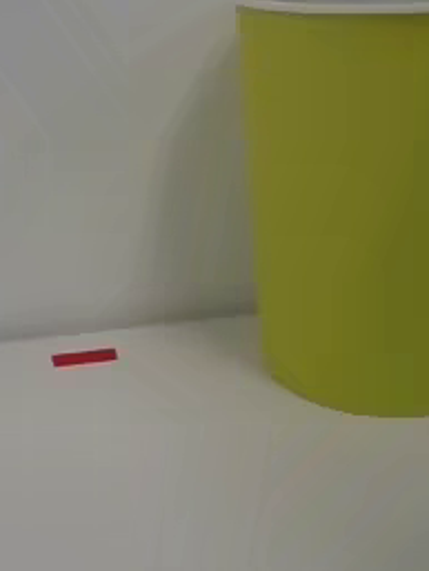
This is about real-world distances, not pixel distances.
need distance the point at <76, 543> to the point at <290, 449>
about 14.3 centimeters

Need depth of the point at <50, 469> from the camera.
about 48.8 centimeters

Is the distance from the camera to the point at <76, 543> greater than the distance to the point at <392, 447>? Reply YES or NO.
NO

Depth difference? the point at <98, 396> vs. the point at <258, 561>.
about 15.7 centimeters

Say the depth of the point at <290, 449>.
about 50.6 centimeters

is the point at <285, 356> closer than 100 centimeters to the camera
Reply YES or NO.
YES

